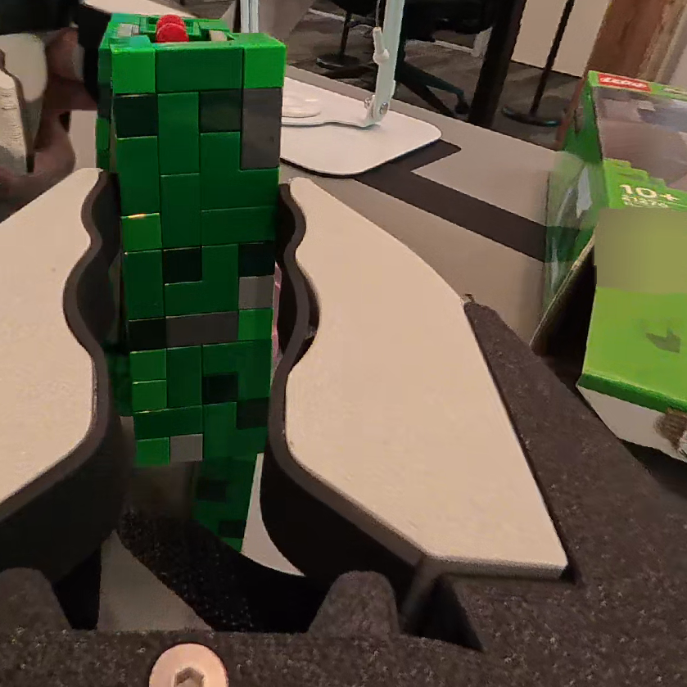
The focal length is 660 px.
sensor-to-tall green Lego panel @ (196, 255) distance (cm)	13.0
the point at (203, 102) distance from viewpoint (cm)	11.4
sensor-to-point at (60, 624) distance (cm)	5.7
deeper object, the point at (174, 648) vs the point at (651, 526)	point at (651, 526)
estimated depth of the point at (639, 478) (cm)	8.2
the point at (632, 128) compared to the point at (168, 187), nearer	point at (168, 187)
